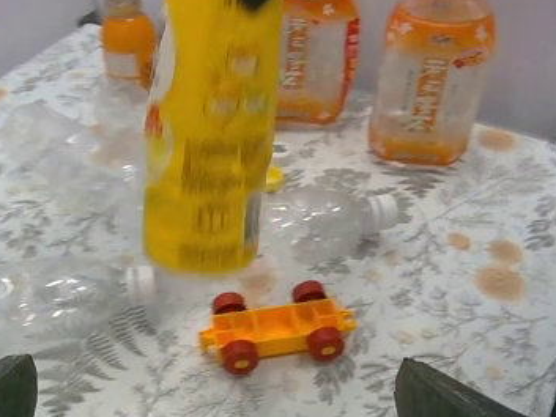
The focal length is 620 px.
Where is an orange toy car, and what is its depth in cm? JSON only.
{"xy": [274, 326], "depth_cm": 47.6}
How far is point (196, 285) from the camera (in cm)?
52.5
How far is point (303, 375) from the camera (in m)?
0.460
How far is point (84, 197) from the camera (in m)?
0.612
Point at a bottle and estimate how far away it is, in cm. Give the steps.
Pixel: (203, 104)
Opposite edges: (151, 85), (276, 103)
Size in the image = sqrt((276 - 151)^2 + (103 - 85)^2) = 126 px
Real size ≈ 6.3 cm
Distance from the camera = focal length * real size / size in the image = 620 * 6.3 / 126 = 31.0 cm
